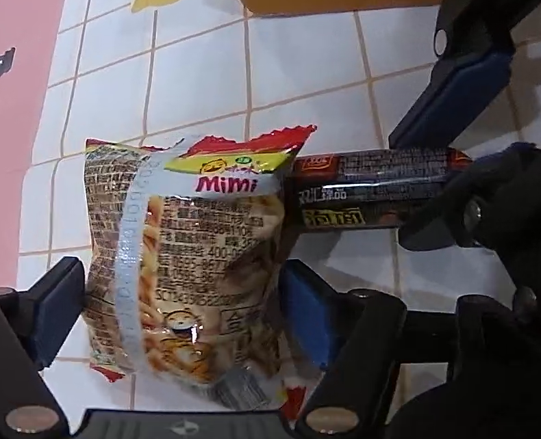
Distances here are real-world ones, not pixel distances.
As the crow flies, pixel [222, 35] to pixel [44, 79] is 0.112 m.
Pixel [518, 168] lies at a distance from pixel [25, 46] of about 0.285 m.
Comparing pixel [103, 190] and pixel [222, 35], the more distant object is pixel [222, 35].
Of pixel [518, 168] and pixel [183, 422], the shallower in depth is pixel [183, 422].
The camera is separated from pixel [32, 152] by 0.240 m.
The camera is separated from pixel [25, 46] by 0.274 m.
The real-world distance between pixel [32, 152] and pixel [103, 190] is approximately 0.127 m.
